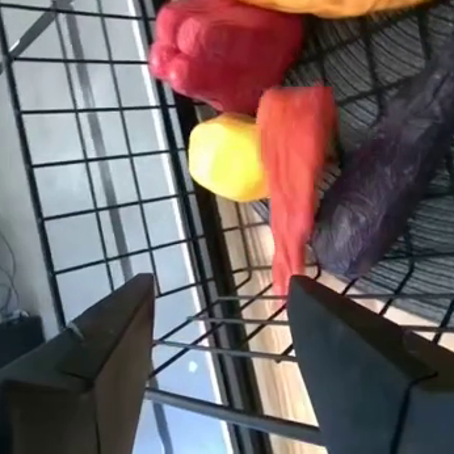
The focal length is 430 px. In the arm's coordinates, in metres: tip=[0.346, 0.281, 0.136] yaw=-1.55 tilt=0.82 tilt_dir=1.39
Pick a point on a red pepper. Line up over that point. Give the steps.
Red pepper: at (227, 46)
Spot straight below the gripper: (403, 228)
Error right in the image ≈ -0.073 m
Error up in the image ≈ 0.082 m
Image right, in the arm's axes = (cos(yaw), sin(yaw)) = (cos(-1.55), sin(-1.55)) = (0.021, -1.000)
Image up, in the arm's axes = (-sin(yaw), cos(yaw)) = (1.000, 0.021)
Move = error right × image right + error up × image up = -0.073 × (0.021, -1.000) + 0.082 × (1.000, 0.021) = (0.080, 0.075) m
New position = tip + move = (0.346, 0.281) + (0.080, 0.075) = (0.426, 0.356) m
Length of the move = √(0.080² + 0.075²) = 0.110 m
Lined up already (within 0.02 m)? 0.110 ≥ 0.02, so no
